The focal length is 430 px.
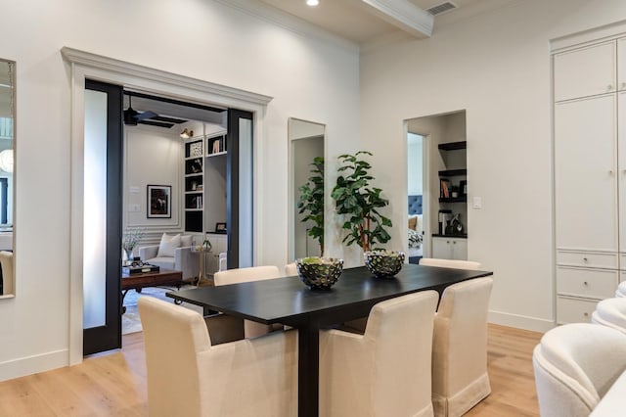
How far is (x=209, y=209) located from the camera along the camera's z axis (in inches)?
293

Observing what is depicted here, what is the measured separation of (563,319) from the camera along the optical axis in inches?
157

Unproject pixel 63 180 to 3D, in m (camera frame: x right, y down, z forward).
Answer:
(-1.87, -0.21, 3.20)

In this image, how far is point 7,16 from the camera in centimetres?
296

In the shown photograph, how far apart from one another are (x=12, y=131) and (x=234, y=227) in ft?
6.68

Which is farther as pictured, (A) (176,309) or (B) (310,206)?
(B) (310,206)

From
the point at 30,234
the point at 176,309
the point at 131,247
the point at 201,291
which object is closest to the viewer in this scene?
the point at 176,309

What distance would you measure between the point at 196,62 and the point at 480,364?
342 centimetres

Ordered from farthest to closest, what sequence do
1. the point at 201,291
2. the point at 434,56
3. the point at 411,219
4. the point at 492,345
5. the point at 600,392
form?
the point at 411,219, the point at 434,56, the point at 492,345, the point at 201,291, the point at 600,392

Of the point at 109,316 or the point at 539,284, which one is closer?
the point at 109,316

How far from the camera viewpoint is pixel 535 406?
248 cm

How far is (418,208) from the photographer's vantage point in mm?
7641

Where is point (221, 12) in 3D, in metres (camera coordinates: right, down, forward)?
(-0.90, -1.92, 4.18)

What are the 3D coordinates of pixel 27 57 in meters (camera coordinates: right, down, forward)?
(-2.03, -1.08, 3.04)

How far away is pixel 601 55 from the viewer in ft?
12.5

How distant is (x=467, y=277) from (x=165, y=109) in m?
4.99

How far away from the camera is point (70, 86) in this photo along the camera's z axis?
3.22 meters

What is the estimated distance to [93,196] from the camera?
339cm

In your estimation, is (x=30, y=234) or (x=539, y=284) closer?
(x=30, y=234)

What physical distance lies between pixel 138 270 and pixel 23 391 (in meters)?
2.65

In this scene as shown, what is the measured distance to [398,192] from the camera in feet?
17.5

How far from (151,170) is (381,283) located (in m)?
6.39

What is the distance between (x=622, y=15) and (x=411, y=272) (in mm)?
2964
